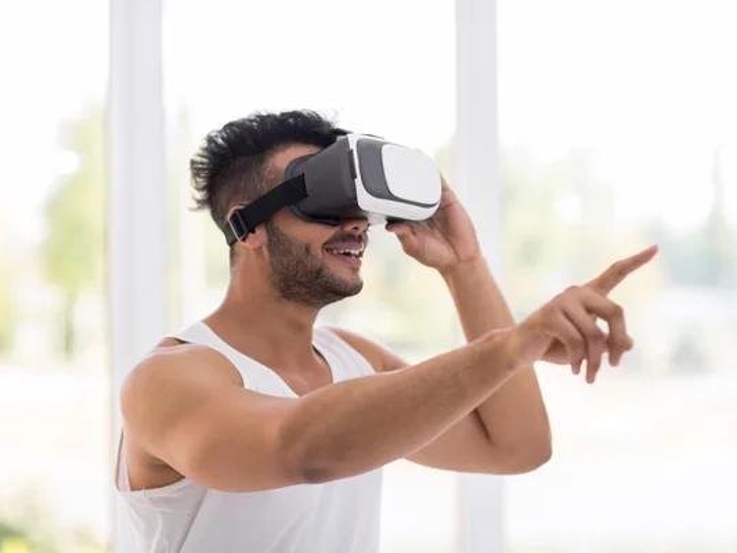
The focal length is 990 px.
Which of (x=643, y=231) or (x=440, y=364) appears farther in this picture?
(x=643, y=231)

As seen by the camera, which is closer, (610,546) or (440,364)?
(440,364)

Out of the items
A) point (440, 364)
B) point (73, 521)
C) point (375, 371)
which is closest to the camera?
point (440, 364)

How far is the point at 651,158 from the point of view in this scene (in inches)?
98.8

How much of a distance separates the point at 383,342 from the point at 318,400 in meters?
1.23

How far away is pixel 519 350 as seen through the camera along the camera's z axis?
118 cm

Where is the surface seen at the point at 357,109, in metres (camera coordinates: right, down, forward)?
(-0.03, -0.41, 2.42)

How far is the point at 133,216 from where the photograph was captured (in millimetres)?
2347

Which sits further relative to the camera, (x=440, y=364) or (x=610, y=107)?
(x=610, y=107)

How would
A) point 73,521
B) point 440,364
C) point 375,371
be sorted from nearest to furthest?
point 440,364, point 375,371, point 73,521

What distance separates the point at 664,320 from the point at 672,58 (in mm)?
663

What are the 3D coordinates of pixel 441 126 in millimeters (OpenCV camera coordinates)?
(179, -366, 2424)

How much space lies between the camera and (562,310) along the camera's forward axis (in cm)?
116

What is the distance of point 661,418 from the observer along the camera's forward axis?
2524mm

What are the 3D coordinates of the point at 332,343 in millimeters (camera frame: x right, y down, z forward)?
(-70, 131, 1941)

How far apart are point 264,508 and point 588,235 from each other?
1.24 m

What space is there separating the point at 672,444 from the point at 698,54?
3.26 feet

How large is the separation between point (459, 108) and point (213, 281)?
0.73m

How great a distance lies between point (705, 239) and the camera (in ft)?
8.38

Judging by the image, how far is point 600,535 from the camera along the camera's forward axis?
2526 millimetres

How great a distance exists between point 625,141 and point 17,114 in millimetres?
1463

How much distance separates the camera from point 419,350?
8.06 feet

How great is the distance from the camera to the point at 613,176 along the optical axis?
250cm
